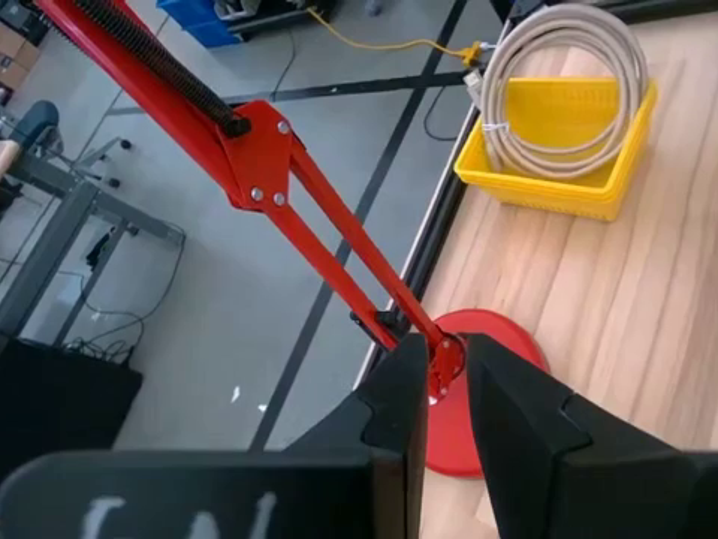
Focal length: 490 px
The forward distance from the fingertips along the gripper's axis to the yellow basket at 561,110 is 0.391m.
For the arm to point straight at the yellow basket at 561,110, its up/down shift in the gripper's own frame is 0.045m up.
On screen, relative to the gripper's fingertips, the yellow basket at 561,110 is higher.
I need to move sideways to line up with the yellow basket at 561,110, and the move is 0.138m to the right.
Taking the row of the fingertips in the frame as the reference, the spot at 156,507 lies below it.
